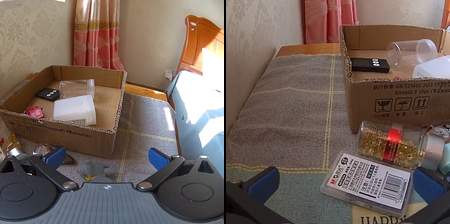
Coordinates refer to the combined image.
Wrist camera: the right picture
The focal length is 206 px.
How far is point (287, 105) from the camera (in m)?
0.30
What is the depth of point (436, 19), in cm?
135.7
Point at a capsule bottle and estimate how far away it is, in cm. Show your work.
Pixel: (398, 143)
Opposite edges: (395, 165), (404, 125)
Size in the image = √((404 - 395)² + (165 - 125)²) = 41 px
Physical size ≈ 4.3 cm
Distance = focal length × physical size / size in the image = 206 × 4.3 / 41 = 21.6 cm
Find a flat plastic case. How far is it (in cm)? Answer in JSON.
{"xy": [369, 183], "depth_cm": 19.9}
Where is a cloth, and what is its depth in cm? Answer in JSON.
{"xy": [294, 111], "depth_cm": 28.9}
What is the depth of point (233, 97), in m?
0.28
